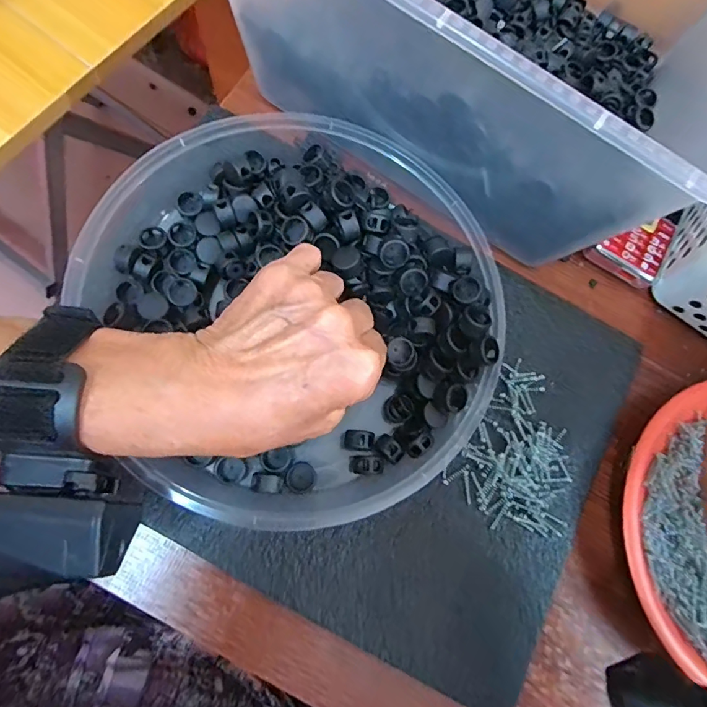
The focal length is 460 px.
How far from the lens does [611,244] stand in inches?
12.73

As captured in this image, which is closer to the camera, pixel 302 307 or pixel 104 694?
pixel 302 307

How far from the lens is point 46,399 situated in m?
0.167

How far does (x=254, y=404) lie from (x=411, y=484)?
0.104 metres

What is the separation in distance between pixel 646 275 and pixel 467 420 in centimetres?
18.5

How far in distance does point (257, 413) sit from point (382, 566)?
0.136 m

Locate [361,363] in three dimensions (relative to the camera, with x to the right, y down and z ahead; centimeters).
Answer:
(0.4, 0.4, 19.5)

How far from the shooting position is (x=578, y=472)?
0.292 meters

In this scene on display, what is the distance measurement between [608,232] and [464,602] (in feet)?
0.740

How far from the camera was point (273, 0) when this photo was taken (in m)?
0.249

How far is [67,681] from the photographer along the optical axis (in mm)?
270

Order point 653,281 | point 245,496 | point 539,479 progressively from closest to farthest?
point 245,496
point 539,479
point 653,281

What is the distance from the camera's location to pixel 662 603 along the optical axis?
268 mm

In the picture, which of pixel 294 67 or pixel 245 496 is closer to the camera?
pixel 245 496

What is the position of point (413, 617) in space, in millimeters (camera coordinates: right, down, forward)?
(34, 149, 259)

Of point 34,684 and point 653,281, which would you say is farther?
point 653,281

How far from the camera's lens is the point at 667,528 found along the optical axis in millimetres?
285

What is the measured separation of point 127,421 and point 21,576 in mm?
272

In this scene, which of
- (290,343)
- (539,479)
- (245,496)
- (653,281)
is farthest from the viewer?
(653,281)

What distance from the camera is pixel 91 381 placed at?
0.570 feet

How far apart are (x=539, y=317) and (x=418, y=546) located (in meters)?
0.170

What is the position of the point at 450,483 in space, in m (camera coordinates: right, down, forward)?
(0.059, 0.078, 0.279)

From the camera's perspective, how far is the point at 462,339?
0.263m
